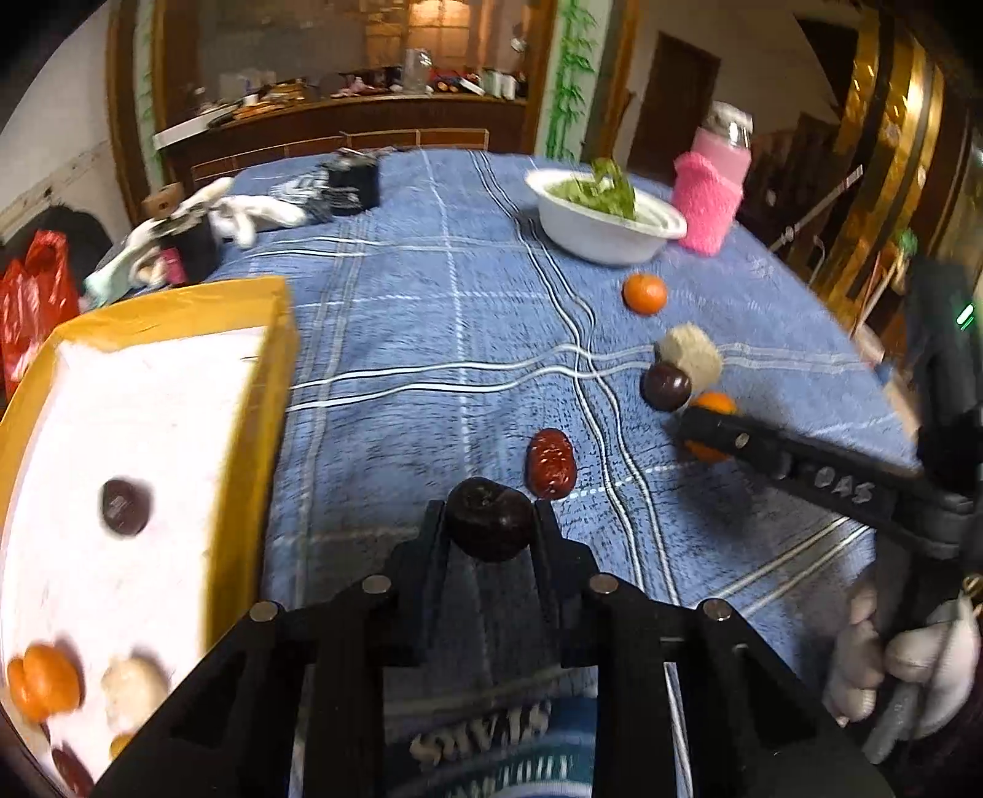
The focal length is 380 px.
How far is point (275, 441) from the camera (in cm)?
14.9
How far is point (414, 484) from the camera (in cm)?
15.0
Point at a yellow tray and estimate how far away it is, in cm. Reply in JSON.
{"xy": [258, 392], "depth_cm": 13.5}
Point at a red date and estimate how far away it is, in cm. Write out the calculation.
Pixel: (552, 463)
Endpoints: (524, 464), (576, 464)
Size in pixels = 576 − 524 = 52 px
Actual size ≈ 2.2 cm
Distance from the camera = focal length × actual size / size in pixels = 380 × 2.2 / 52 = 16.1 cm
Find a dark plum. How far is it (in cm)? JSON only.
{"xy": [489, 521], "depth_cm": 10.5}
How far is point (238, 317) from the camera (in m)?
0.181
